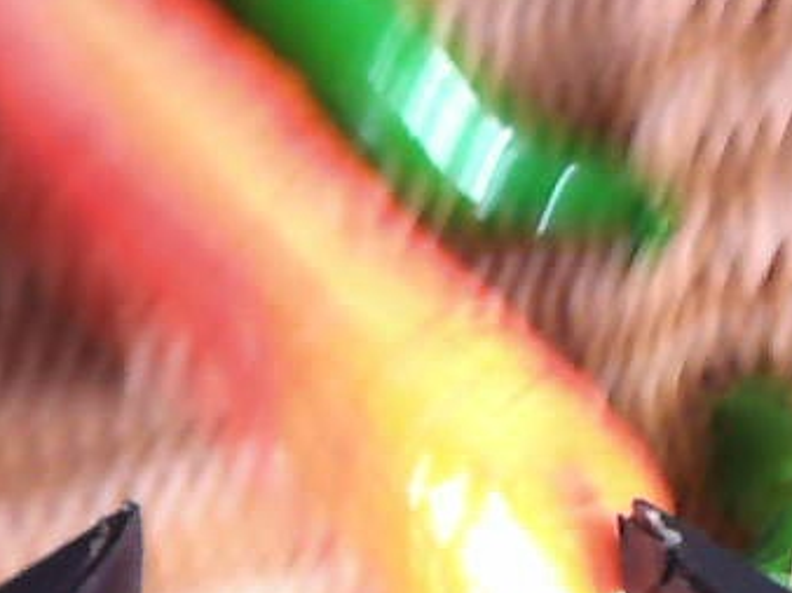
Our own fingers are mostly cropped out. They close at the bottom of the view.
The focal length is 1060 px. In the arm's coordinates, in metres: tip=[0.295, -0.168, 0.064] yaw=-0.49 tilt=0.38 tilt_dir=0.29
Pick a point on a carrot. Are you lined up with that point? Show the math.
Carrot: pixel (322, 326)
Spot straight below the gripper: (303, 477)
Offset right in the picture ≈ -0.005 m
Offset up in the picture ≈ 0.028 m
Picture right, in the arm's axes = (cos(yaw), sin(yaw)) = (cos(-0.49), sin(-0.49)) = (0.882, -0.471)
Picture up, in the arm's axes = (-sin(yaw), cos(yaw)) = (0.471, 0.882)
Move = offset right * picture right + offset up * picture up = -0.005 * (0.882, -0.471) + 0.028 * (0.471, 0.882) = (0.009, 0.027) m
Target = tip + move = (0.295, -0.168) + (0.009, 0.027) = (0.304, -0.141) m
Length of the move = sqrt(0.009^2 + 0.027^2) = 0.028 m
Lined up (within 0.02 m)? 0.028 >= 0.02, so no
